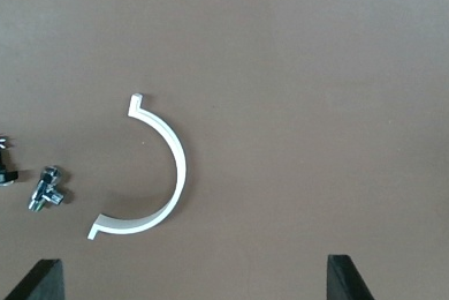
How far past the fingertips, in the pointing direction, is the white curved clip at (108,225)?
Estimated 15.2 inches.
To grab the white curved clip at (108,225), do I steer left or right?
Left, judging by the image.
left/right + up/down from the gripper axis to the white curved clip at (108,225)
You'd move 5.4 inches to the left and 5.2 inches down.
